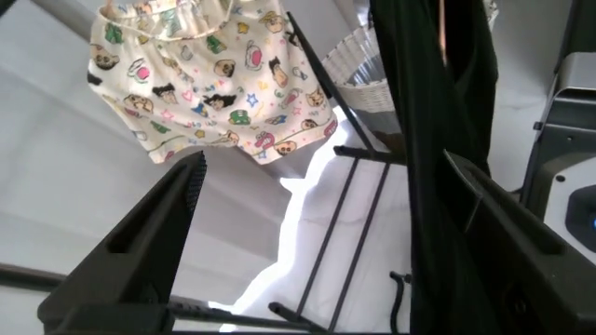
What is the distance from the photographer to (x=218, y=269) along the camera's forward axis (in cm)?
110.0

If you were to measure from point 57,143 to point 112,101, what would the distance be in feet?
0.682

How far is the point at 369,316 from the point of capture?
1075 mm

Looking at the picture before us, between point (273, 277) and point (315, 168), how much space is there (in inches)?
20.45

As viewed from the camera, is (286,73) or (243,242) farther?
(243,242)

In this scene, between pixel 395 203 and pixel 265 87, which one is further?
pixel 395 203

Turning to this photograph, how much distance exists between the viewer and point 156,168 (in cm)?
87.1

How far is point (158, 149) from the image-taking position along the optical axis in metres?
0.733

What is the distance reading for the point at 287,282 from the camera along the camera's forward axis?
4.139 feet

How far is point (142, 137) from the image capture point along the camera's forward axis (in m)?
0.695

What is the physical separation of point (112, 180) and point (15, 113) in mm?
242

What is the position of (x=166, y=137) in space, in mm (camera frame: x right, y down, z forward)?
(-311, -82, 718)

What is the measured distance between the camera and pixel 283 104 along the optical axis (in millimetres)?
694

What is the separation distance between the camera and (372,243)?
1.186m

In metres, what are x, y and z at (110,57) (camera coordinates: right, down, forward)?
(-0.333, -0.205, 0.533)

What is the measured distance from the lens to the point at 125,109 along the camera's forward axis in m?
0.626

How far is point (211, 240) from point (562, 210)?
96.5cm

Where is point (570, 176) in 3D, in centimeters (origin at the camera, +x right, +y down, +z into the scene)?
(27.2, 0.4, 30.0)

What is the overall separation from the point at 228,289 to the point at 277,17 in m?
0.979

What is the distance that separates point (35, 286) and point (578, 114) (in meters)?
0.709

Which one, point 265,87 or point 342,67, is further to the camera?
point 342,67
